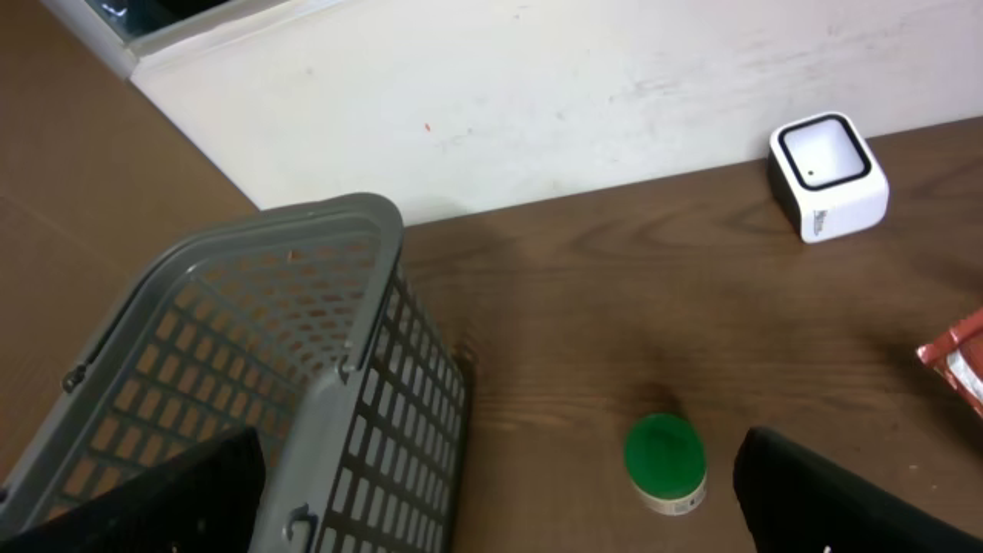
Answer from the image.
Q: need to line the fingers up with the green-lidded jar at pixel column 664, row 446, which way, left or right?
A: Looks like right.
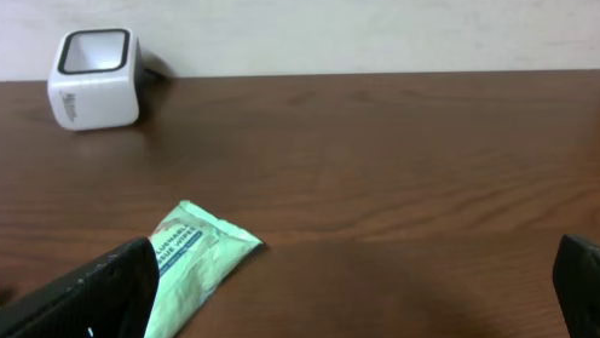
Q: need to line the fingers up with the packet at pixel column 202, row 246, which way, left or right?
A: Looks like left.
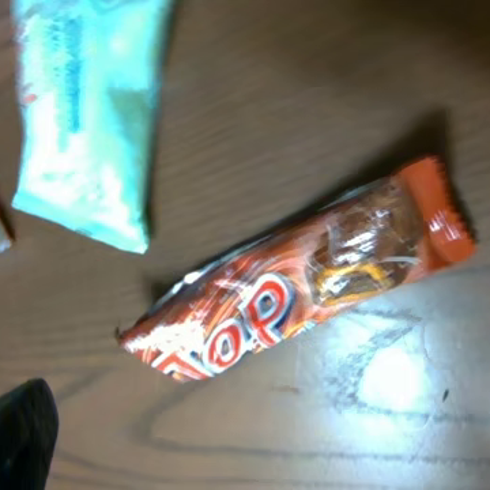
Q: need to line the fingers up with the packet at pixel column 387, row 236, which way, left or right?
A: Looks like right.
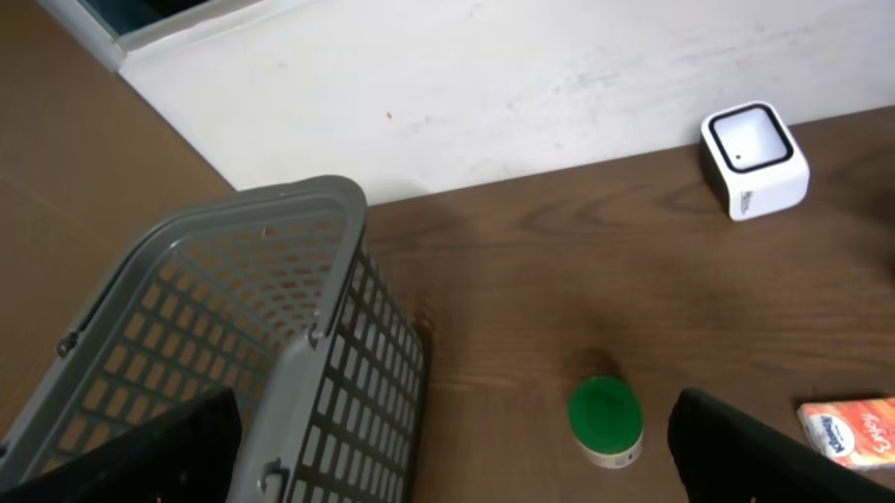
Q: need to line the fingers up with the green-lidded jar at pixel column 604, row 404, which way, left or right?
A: Looks like right.
